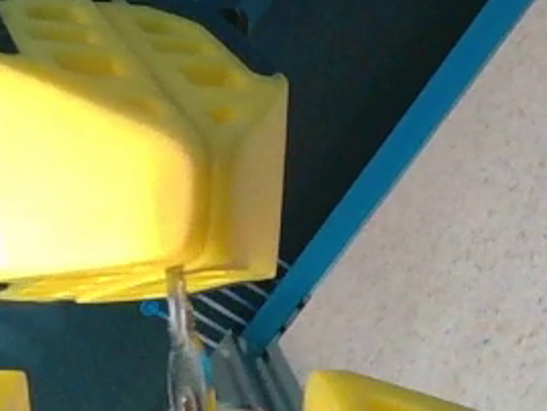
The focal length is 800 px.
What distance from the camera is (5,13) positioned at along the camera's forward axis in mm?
124

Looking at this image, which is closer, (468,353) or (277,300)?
(468,353)

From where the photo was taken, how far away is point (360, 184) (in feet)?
2.629

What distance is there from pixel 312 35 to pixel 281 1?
0.045 m

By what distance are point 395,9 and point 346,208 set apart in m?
0.197

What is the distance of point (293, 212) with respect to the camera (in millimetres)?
810

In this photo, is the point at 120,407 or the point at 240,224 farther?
the point at 120,407

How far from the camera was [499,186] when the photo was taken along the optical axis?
61.9 cm

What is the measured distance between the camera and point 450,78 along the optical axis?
76.5 cm

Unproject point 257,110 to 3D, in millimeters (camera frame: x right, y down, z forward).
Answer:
(-2, -14, 115)

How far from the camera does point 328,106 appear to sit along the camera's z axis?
78.1 centimetres

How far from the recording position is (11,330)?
76.6cm

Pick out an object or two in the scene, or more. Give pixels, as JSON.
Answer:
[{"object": "key", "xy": [175, 318]}]

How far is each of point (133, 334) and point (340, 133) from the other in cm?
28.6

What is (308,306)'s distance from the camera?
2.445 ft

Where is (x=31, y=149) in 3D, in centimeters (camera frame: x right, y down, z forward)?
(-3.2, -0.7, 10.3)

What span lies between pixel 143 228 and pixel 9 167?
2.2 centimetres
